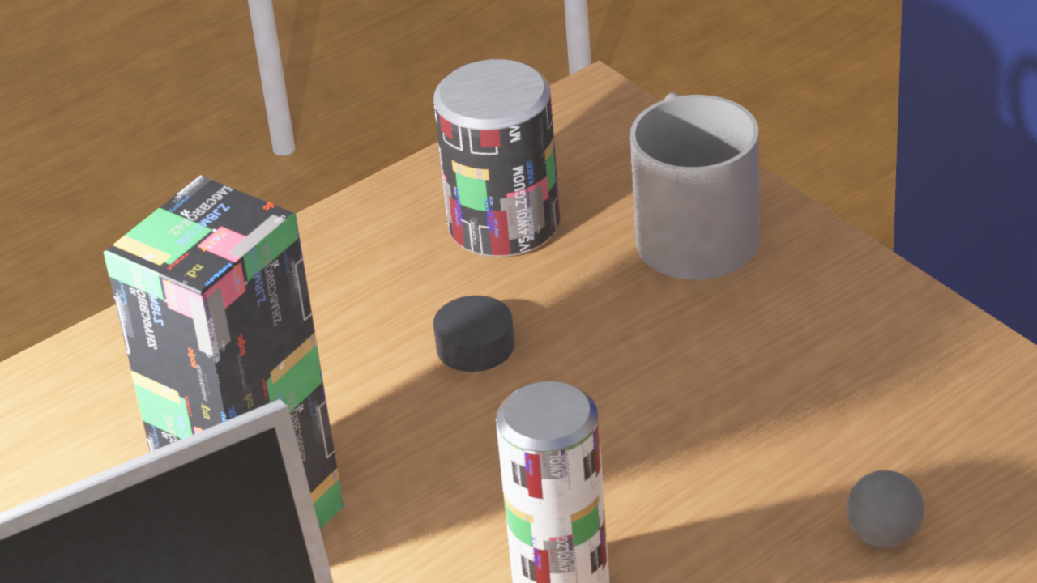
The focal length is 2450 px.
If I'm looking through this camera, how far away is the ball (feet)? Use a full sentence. The image puts the ball at a depth of 4.4 feet.
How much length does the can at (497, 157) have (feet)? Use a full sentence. The physical length of the can at (497, 157) comes to roughly 0.4 feet.
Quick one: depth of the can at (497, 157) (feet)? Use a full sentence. From the lens, the can at (497, 157) is about 5.0 feet away.
